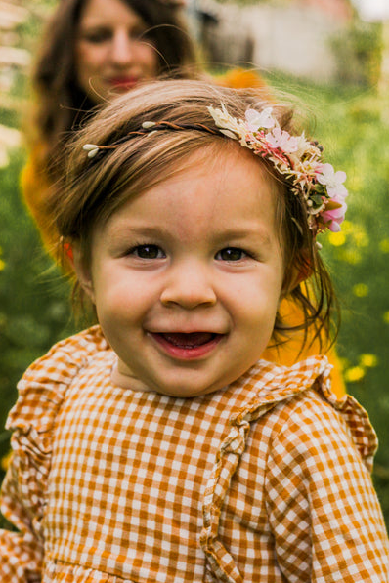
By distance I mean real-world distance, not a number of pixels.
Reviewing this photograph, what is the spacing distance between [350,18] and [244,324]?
1884cm

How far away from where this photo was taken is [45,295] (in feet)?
10.5

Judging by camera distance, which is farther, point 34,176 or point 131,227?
point 34,176

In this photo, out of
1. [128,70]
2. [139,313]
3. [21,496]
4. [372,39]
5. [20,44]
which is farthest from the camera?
[372,39]

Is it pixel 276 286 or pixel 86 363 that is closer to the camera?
pixel 276 286

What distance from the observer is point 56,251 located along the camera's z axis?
4.77 feet

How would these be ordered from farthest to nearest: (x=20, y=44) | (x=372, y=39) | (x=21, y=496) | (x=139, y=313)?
(x=372, y=39), (x=20, y=44), (x=21, y=496), (x=139, y=313)

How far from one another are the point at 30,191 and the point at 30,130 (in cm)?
25

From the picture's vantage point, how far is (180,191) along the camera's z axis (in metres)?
1.09

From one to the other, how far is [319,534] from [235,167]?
1.45 feet

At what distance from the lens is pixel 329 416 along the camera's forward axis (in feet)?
3.73

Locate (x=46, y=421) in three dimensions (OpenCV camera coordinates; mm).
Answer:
(-210, 184, 1308)

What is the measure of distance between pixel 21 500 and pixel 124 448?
25 centimetres

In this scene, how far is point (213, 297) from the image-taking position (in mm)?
1078

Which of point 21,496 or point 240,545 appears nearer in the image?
point 240,545

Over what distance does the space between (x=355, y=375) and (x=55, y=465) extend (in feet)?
3.83

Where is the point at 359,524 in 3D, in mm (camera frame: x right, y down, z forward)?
(189, 268, 1064)

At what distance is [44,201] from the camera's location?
201 cm

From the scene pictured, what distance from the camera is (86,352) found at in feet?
4.61

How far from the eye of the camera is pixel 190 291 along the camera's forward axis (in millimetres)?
1065

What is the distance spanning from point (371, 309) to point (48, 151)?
4.85 feet

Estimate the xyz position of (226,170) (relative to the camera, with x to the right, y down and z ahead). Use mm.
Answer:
(39, -148, 1115)

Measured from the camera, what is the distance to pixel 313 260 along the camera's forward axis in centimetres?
126
